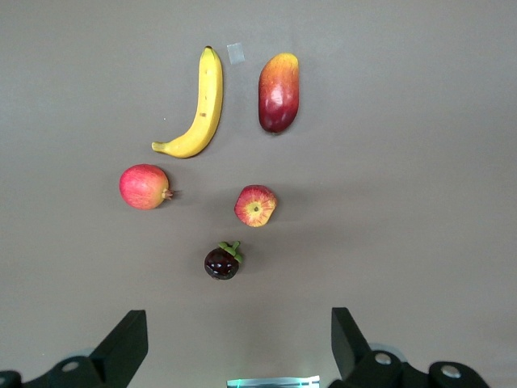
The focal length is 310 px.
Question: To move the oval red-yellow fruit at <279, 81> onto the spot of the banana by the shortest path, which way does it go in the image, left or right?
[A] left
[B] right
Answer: A

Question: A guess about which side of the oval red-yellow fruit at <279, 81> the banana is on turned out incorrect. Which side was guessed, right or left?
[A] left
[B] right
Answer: B

